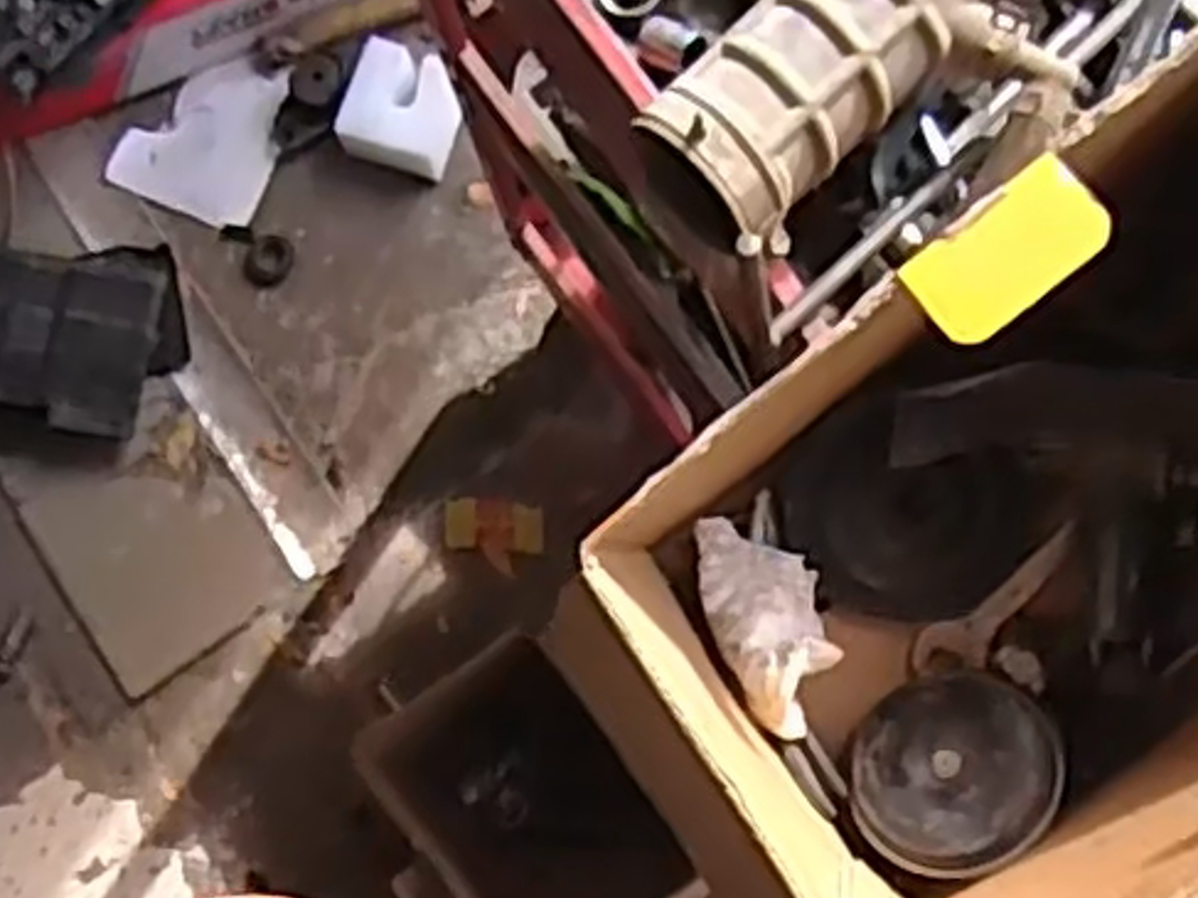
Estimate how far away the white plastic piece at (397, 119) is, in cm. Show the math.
Edges: (431, 50), (390, 170)
Physical span ≈ 12.8 cm
Span in pixels = √((431 − 390)² + (170 − 50)²) = 127 px
Focal length ≈ 1480 px
Depth = focal length × physical span ÷ span in pixels = 1480 × 12.8 ÷ 127 = 149.2 cm
